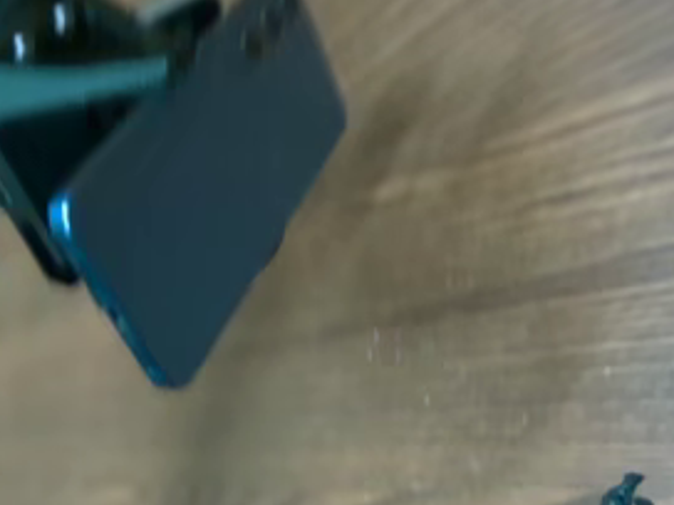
I want to know how far the spot at (107, 162) is from the camera. Measure in millimetres.
222 mm
How far from the camera would you say the spot at (672, 283) is (millimetres)?
328 mm
Answer this for the image: the spot at (266, 48) closer to the camera than the spot at (551, 238)?
Yep
Along the viewing direction, how far away is the spot at (201, 404) (millimetres)?
539 mm
Where along the depth axis is the spot at (638, 147), counting from the camera (millimetres)?
349 mm
